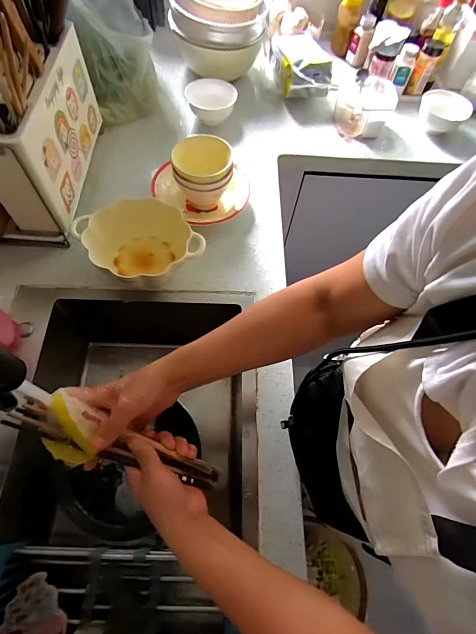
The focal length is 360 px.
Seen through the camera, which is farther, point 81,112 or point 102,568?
point 81,112

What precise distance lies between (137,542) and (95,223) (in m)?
0.545

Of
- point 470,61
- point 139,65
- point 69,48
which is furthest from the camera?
point 470,61

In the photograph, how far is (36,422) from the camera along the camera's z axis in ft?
1.296

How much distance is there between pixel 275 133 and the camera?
3.073 feet

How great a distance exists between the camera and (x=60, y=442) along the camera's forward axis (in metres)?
0.393

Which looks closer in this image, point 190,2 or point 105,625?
point 105,625

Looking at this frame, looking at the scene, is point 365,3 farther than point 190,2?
Yes

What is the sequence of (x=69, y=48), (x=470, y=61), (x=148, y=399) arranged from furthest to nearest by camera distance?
(x=470, y=61)
(x=69, y=48)
(x=148, y=399)

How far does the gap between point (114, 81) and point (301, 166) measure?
0.498m

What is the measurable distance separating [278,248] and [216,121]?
417 millimetres

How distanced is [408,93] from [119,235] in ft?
2.957

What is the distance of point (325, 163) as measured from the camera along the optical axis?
93.0 cm

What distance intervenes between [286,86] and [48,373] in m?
0.952

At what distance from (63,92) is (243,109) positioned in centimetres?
52.1

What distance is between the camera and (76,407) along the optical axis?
0.397m

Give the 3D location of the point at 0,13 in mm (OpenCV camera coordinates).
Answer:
(-311, -397, 467)

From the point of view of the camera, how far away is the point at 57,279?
2.286 feet

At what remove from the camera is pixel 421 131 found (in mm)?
971

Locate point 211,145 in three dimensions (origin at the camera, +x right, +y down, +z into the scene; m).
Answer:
(-0.054, -0.352, 0.729)

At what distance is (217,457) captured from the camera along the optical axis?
3.723ft

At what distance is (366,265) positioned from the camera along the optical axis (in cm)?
32.4

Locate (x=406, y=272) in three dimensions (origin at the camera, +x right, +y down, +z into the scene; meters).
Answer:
(0.133, -0.035, 0.282)
